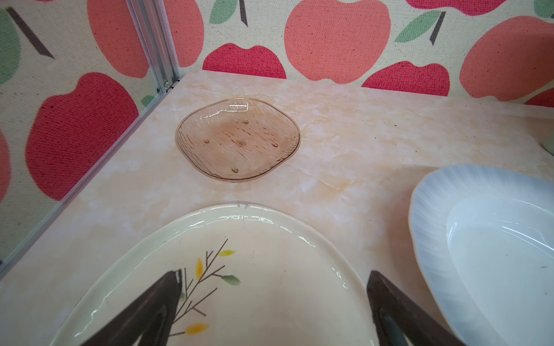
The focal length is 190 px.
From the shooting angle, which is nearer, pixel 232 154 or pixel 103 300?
pixel 103 300

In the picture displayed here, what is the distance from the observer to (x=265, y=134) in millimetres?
277

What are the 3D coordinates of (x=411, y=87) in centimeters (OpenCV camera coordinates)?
(28.8, -16.0, 40.2)

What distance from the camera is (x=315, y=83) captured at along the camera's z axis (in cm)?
39.3

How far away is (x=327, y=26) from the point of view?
34.6 cm

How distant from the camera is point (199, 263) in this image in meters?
0.158

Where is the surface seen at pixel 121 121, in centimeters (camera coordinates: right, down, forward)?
(-25.6, -7.5, 32.5)

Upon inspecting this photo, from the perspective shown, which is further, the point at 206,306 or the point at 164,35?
the point at 164,35

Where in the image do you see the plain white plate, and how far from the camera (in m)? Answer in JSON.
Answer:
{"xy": [479, 233], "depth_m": 0.193}

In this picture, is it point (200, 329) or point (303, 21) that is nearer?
point (200, 329)

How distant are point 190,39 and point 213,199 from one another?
1.101 ft

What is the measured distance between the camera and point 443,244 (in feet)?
0.492

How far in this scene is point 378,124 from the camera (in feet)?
1.023

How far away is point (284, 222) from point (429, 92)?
1.431 feet

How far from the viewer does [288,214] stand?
197 mm

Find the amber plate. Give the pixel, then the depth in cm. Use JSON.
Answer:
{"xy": [236, 141], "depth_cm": 26.4}

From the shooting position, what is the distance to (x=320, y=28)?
0.349 metres

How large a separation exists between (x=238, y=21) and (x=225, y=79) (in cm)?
9.5

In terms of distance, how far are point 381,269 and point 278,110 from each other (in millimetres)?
244
